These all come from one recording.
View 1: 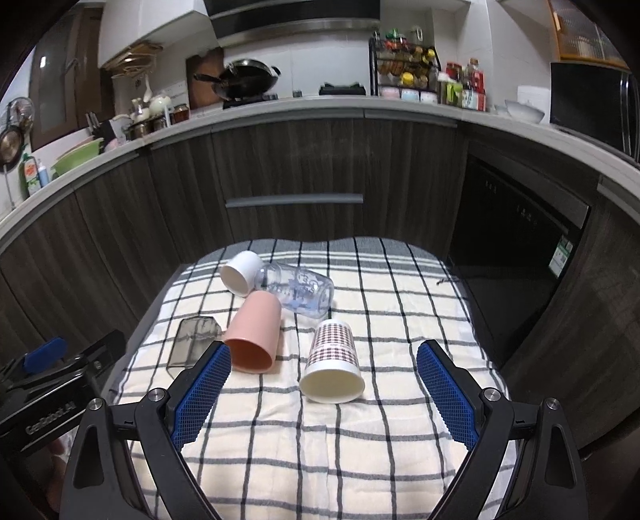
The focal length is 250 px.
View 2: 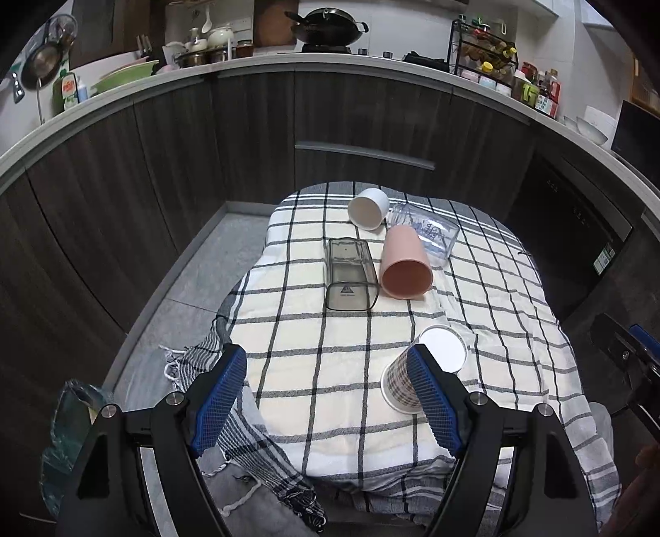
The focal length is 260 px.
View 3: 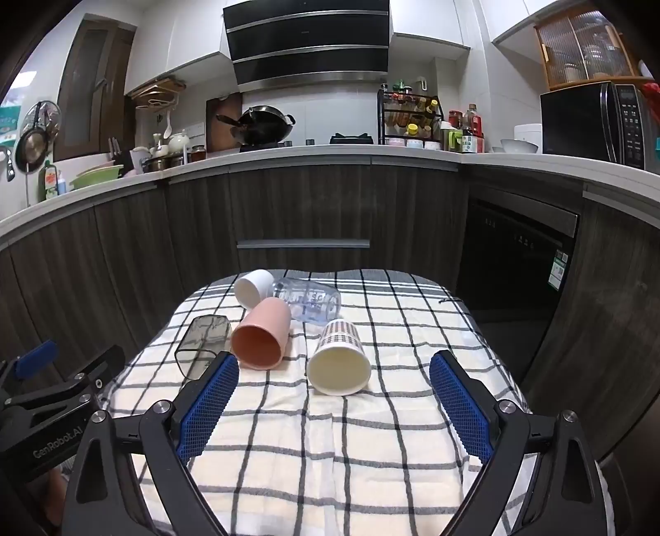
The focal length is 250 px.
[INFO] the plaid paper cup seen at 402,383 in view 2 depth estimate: 22.1 cm
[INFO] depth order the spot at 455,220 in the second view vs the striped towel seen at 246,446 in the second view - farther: The spot at 455,220 in the second view
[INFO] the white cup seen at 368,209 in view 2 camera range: 44.5 cm
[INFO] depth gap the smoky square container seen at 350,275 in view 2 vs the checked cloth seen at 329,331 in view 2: 6.5 cm
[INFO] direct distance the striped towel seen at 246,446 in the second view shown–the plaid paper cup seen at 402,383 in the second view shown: 16.0 cm
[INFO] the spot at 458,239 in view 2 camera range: 48.2 cm
